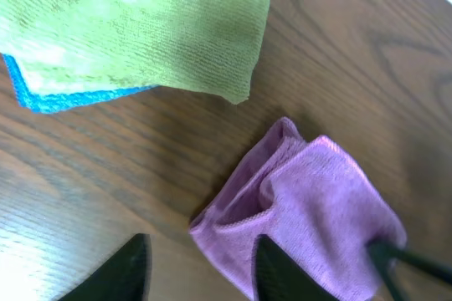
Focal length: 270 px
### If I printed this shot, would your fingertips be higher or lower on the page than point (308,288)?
higher

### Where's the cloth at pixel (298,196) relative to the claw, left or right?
right

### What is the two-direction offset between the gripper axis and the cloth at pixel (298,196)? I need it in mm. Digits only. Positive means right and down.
[72, 42]

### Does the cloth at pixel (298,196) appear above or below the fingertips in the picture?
above

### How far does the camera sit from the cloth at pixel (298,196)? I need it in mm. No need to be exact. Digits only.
194

